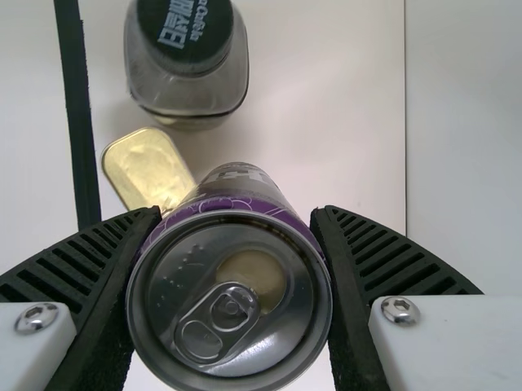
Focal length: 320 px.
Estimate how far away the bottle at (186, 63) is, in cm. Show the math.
Actual size ≈ 6.4 cm
Opposite edges: (125, 63), (248, 63)
Size in the image = 248 - 125 = 123 px
Distance = focal length × actual size / size in the image = 320 × 6.4 / 123 = 16.7 cm
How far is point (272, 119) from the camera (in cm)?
30.3
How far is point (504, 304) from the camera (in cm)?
6.3
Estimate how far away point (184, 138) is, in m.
0.289
